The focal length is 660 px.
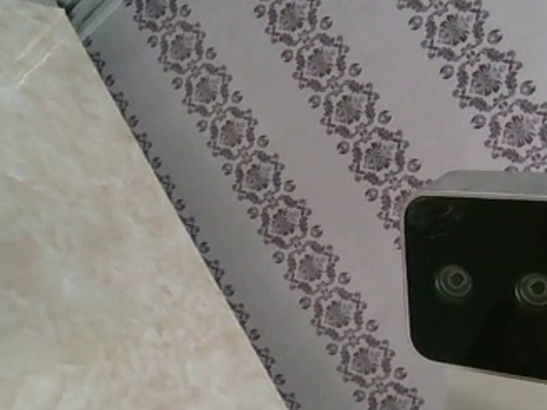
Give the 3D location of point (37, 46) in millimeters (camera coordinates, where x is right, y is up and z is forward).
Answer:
(-238, 160, 713)

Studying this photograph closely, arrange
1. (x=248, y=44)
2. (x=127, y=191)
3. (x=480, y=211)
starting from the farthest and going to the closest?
1. (x=248, y=44)
2. (x=127, y=191)
3. (x=480, y=211)

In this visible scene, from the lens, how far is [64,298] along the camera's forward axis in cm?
54.2

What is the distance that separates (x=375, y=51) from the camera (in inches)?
27.13

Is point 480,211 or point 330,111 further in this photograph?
point 330,111

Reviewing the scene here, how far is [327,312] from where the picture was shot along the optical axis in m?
0.727

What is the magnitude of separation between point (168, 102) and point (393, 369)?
0.408 metres

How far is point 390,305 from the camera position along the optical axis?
2.272 ft

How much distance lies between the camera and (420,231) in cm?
14.6

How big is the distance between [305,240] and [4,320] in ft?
1.116

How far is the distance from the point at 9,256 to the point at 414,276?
44.1 centimetres

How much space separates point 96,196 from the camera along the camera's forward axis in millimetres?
644

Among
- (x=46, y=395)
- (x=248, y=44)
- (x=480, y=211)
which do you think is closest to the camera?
(x=480, y=211)

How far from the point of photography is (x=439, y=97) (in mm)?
659

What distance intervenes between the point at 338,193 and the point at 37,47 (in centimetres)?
34.2

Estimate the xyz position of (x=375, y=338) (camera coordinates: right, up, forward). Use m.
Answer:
(0.111, -0.146, 0.702)

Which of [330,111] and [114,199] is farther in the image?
[330,111]

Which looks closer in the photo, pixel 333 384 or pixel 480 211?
pixel 480 211

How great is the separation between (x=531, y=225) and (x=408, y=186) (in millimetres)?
555

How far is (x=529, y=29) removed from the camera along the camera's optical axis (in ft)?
2.015

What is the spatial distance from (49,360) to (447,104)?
0.432m

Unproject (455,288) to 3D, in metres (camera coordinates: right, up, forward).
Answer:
(0.041, -0.019, 0.145)

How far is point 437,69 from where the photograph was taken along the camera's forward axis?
65.8cm
